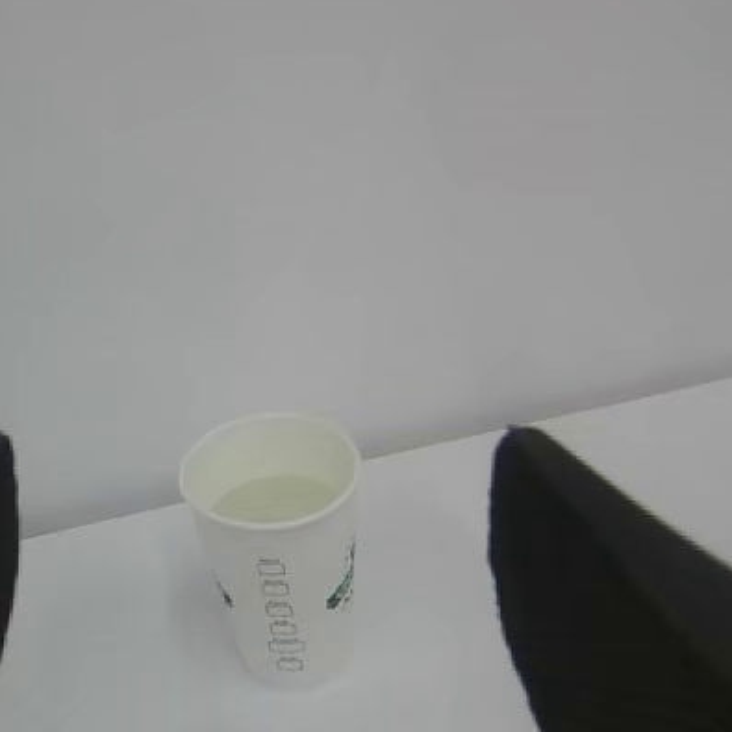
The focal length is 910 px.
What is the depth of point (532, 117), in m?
0.54
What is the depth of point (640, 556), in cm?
8.4
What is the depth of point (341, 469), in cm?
44.1
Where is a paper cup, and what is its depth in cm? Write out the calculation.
Pixel: (265, 482)
Edges: (260, 679), (273, 413)
Apparent span = √((273 − 260)² + (679 − 413)²) = 266 px
True span ≈ 13.1 cm
Depth = focal length × true span ÷ apparent span = 910 × 13.1 ÷ 266 = 44.8 cm
